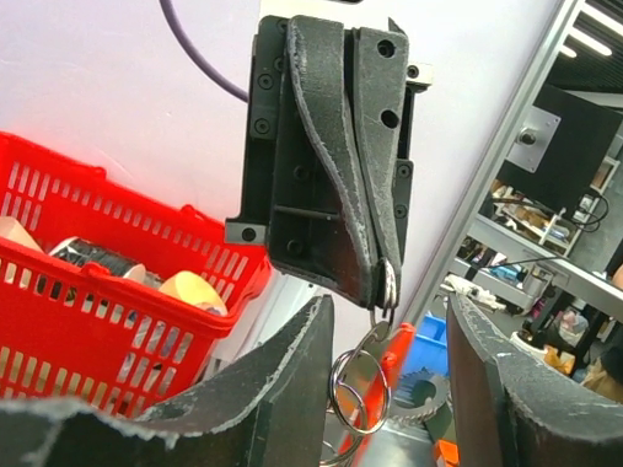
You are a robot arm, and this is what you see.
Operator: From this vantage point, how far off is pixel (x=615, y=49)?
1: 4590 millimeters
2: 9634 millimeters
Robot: 1
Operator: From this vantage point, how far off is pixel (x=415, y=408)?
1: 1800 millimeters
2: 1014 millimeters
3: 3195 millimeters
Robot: 2
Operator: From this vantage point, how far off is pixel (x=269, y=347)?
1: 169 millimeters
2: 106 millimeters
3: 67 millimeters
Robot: 2
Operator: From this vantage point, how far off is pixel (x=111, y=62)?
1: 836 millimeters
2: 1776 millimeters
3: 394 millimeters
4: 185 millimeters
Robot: 1
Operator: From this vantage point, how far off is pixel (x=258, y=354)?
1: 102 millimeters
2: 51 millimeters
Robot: 1
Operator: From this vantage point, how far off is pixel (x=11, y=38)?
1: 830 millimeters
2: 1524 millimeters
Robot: 1
